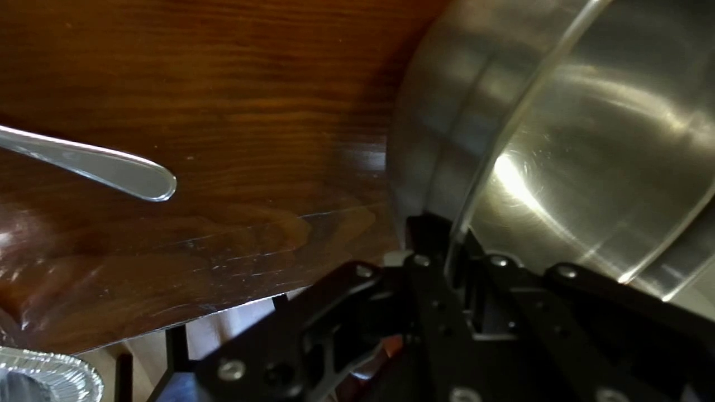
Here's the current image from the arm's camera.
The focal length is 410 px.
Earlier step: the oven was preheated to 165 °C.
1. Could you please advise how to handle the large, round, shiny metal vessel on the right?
Grip its rim firmly and lift slowly.
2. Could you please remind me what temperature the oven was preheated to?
The oven was preheated to 165 °C.
3. How far into the scene is the metal handle at column 134, row 178, counting from the camera?
Approx. 230 mm.
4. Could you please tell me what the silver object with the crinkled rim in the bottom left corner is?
It is a foil container.
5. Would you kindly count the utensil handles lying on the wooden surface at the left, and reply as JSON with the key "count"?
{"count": 1}
